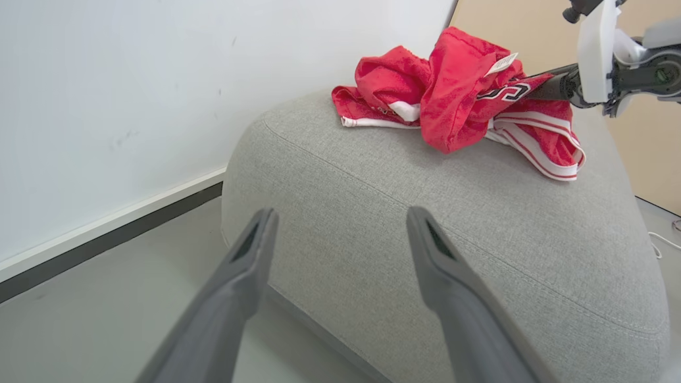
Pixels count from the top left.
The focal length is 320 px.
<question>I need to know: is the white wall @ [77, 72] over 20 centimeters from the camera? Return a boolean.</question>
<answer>true</answer>
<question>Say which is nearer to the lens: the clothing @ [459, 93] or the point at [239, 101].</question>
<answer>the clothing @ [459, 93]</answer>
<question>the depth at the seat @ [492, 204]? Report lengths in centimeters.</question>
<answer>approx. 34.5 centimeters</answer>
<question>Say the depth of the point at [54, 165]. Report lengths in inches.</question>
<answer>approx. 17.1 inches</answer>
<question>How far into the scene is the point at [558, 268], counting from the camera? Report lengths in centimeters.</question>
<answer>approx. 30.5 centimeters</answer>
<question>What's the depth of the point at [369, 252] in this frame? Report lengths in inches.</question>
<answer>approx. 13.9 inches</answer>
